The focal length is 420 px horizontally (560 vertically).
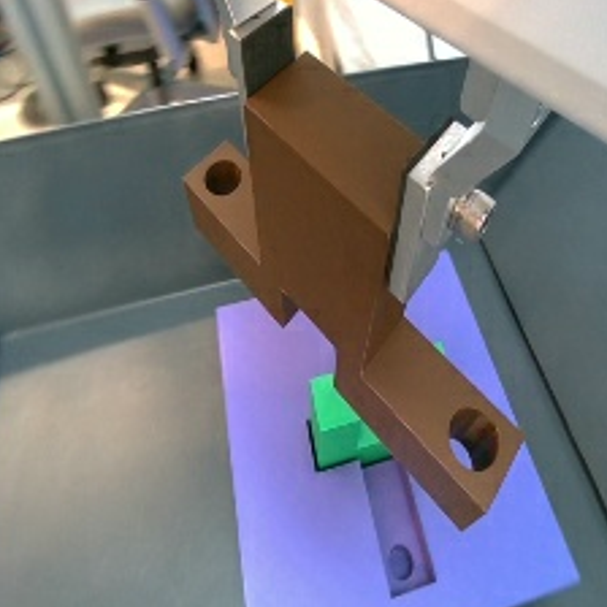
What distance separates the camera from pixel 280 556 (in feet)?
0.993

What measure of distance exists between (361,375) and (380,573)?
0.176 m

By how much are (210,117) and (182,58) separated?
89.1 cm

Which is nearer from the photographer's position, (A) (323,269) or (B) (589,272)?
(A) (323,269)

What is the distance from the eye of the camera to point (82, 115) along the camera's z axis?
1.314 feet

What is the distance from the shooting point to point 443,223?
0.107 metres

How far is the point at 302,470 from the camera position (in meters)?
0.328

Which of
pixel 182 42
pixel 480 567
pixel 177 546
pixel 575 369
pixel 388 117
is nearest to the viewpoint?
pixel 388 117

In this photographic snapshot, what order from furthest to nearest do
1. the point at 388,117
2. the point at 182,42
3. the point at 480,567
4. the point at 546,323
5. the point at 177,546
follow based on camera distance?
the point at 182,42 > the point at 546,323 > the point at 177,546 > the point at 480,567 > the point at 388,117

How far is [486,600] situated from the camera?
0.289 m

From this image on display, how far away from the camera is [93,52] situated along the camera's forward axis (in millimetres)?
1222

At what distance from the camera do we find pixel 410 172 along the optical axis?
10.5cm

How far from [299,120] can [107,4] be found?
1.215 meters

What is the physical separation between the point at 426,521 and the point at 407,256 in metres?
0.242

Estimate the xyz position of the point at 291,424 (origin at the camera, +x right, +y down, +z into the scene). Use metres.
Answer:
(-0.010, 0.073, 0.344)

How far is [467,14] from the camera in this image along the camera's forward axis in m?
0.069

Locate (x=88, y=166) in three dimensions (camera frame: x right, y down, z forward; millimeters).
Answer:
(-189, -90, 369)

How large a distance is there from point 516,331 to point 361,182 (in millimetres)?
381

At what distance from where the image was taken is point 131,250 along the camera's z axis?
42.1 cm

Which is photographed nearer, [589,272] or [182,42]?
[589,272]

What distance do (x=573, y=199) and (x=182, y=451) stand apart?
420 millimetres

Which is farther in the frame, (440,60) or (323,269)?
(440,60)

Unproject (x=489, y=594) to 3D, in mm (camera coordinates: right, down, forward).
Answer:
(128, 150, 290)
